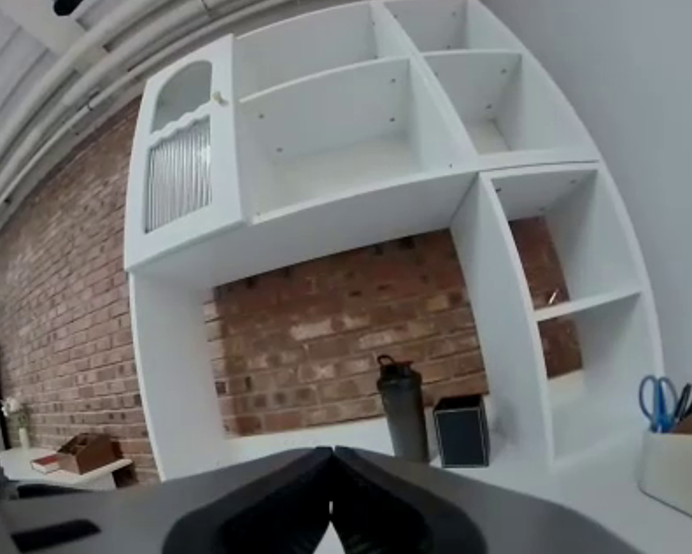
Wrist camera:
Camera distance of the spot at (423,191)? Reply in plain English. 18.0 inches, roughly.
I'd like the distance from the camera to the spot at (456,276). Reply in plain English. I'd estimate 26.6 inches.
Say how far the spot at (423,191) is from the spot at (456,276). Reply in plain English. The distance is about 11.9 inches.
Quick one: depth of the spot at (347,269)? Reply in plain English. 28.2 inches.
How much deeper does the spot at (111,269) sit in the image than the spot at (526,351)? Reply in plain English. The spot at (111,269) is farther by 19.3 inches.
Distance of the spot at (286,85) from the lens? Reply in plain English. The depth is 20.2 inches.
How far is the spot at (381,116) from me, looking through this camera? Reply in plain English. Estimated at 25.7 inches.
